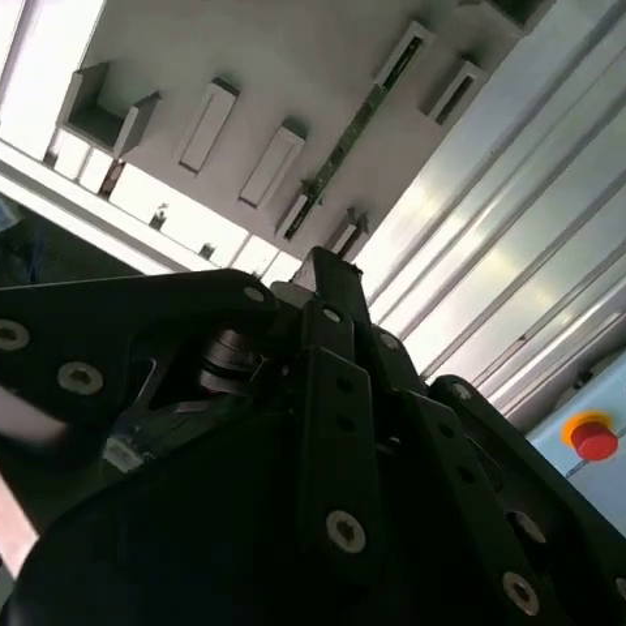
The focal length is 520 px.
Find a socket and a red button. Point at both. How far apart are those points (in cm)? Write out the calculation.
Socket: pixel (3, 214), depth ~ 123.6 cm
Red button: pixel (595, 442), depth ~ 37.0 cm
Gap across the image ~ 97.4 cm
Depth gap = 123.6 - 37.0 = 86.6 cm
Straight-line distance = sqrt(gap across the image**2 + depth gap**2) = sqrt(97.4**2 + 86.6**2) = 130.3 cm
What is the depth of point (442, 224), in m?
0.354
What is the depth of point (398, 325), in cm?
39.8
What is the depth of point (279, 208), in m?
0.341
